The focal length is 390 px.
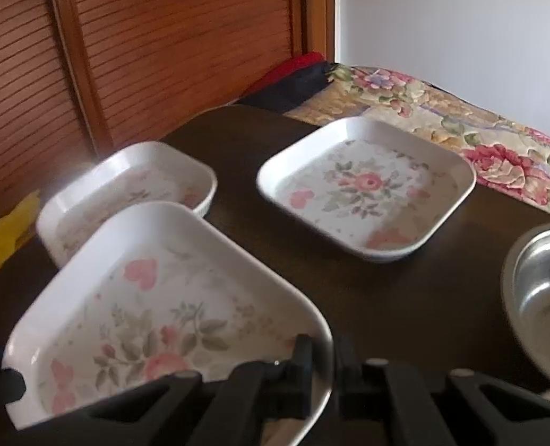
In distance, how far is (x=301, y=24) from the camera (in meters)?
1.091

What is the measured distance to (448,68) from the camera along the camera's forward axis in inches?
69.24

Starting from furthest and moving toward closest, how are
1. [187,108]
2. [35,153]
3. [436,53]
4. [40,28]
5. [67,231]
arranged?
[436,53] → [187,108] → [35,153] → [40,28] → [67,231]

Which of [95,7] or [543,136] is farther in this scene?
[543,136]

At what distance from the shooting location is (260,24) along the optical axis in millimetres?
990

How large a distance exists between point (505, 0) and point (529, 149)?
0.988 meters

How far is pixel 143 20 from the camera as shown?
73.3 centimetres

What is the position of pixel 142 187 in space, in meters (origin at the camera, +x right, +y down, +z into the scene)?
(-0.120, -0.033, 0.335)

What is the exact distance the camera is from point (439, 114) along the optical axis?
3.506ft

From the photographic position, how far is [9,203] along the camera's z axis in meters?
0.675

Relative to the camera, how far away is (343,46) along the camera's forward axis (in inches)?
83.83

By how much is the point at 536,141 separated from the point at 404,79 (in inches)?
19.26

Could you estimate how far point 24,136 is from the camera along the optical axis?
651mm

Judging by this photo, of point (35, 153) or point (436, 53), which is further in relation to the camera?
point (436, 53)

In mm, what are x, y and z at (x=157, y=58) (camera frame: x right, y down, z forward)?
(-276, -376, 806)

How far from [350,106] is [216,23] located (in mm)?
437

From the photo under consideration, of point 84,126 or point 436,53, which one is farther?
point 436,53

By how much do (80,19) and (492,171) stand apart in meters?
0.990

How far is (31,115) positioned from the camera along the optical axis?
64.6 centimetres

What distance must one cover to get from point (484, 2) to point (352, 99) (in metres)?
1.063

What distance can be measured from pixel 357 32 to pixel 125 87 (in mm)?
1655

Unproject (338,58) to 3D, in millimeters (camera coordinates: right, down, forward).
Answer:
(361, -1004, 2191)

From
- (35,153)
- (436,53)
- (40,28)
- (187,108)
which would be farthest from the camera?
(436,53)
